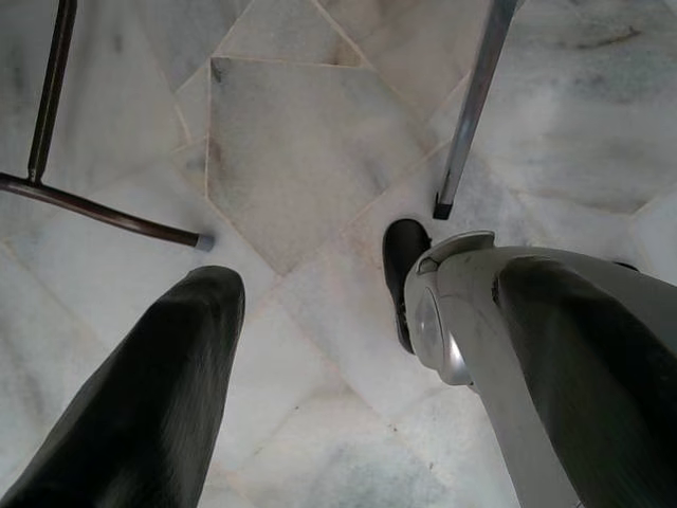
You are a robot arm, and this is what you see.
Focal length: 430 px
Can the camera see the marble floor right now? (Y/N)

Y.

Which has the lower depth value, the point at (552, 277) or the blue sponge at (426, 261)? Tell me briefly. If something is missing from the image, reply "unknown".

unknown

